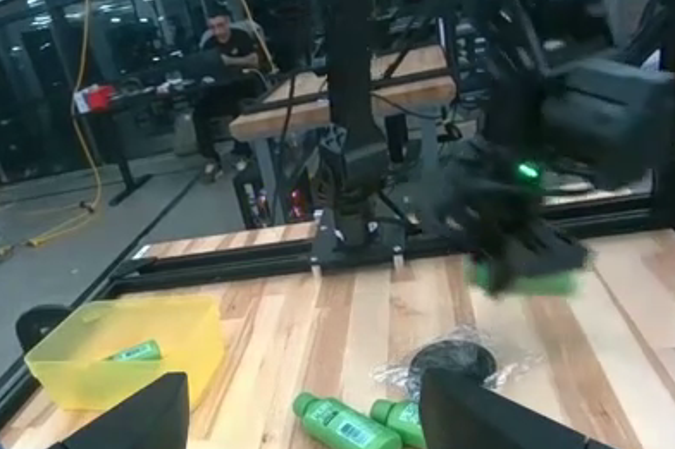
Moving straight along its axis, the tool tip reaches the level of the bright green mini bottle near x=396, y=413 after 28 cm.
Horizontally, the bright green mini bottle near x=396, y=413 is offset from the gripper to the right.
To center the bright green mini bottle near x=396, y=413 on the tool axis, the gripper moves 10 cm to the right and 19 cm down.
